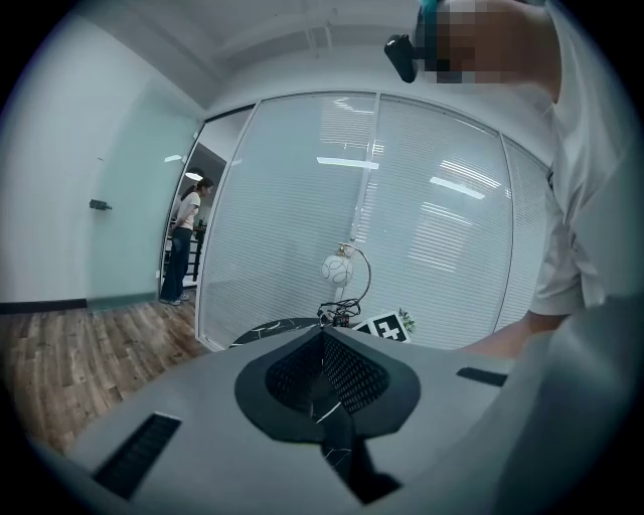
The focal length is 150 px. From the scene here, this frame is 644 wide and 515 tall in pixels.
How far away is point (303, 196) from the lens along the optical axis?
91.2cm

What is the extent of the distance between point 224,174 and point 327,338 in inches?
57.72

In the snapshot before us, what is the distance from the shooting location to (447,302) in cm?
71.3

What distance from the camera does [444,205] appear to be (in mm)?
731

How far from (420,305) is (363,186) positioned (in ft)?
2.486

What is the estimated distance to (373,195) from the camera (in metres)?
0.824

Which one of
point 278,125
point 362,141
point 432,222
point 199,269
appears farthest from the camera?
point 199,269

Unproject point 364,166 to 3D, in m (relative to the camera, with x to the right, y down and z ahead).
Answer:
(0.270, -0.549, 0.832)

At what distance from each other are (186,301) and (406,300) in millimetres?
2536

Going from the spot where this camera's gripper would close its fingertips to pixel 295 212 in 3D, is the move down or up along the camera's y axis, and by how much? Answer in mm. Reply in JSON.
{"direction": "up", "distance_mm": 324}

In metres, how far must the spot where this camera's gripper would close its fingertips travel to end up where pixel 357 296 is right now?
0.771

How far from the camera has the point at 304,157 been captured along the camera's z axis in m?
0.919

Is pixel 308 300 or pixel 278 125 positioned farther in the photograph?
pixel 278 125

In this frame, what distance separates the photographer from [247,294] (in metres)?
0.988

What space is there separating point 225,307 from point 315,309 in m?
0.725

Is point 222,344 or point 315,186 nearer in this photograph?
point 315,186

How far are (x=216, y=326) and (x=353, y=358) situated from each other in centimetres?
143.3

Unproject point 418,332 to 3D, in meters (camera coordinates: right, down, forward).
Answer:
(0.568, 0.447, 0.743)

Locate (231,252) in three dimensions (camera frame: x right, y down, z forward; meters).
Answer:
(-0.651, -0.022, 1.025)

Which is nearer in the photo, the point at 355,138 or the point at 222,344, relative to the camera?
the point at 355,138

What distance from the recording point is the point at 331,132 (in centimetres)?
88.3

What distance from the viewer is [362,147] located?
0.837 meters

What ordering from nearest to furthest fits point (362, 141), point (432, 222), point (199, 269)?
1. point (432, 222)
2. point (362, 141)
3. point (199, 269)

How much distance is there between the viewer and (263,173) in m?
0.985

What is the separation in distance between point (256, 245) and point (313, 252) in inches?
15.96

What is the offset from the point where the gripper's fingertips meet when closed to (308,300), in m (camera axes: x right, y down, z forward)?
(-0.081, 0.213, 0.780)

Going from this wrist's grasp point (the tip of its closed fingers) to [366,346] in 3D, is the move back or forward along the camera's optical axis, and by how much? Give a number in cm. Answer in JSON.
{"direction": "back", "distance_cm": 3.0}
